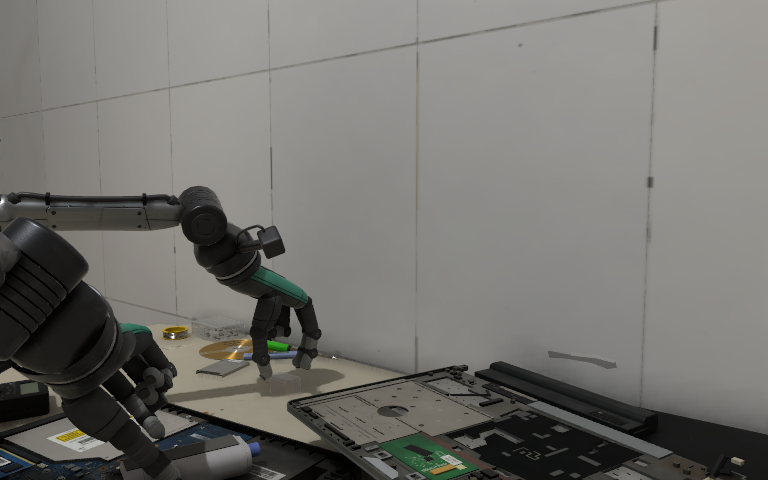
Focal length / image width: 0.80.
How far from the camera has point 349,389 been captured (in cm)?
66.1

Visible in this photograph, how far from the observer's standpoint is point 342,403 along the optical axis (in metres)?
0.622

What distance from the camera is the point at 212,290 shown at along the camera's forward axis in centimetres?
116.3

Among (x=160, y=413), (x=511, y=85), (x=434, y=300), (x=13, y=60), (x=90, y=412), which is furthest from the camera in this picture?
(x=13, y=60)

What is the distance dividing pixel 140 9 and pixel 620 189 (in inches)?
40.88

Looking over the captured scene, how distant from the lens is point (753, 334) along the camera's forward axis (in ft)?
1.938

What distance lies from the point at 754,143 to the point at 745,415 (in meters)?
0.261

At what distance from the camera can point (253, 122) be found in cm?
104.9

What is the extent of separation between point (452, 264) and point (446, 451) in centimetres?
33.1

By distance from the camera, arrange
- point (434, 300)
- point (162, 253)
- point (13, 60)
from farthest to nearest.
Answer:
1. point (13, 60)
2. point (162, 253)
3. point (434, 300)

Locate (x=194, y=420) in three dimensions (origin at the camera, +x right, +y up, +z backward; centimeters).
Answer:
(-20.4, -19.4, -66.6)

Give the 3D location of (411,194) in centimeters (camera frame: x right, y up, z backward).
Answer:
(3.7, 6.2, -84.3)

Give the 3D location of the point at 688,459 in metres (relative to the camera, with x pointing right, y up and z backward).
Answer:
(0.256, -0.184, -0.520)

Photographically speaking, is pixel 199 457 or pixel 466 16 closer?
pixel 199 457

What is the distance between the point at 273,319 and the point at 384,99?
1.116 feet

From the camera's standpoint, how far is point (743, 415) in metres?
0.601

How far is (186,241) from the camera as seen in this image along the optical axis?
47.54 inches

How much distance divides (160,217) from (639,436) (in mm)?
527

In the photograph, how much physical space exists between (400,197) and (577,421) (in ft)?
1.293

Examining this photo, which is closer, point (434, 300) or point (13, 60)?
point (434, 300)

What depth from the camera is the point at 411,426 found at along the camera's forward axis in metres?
0.562

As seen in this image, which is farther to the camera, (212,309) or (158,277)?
(158,277)

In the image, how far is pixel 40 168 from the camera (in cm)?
162.8
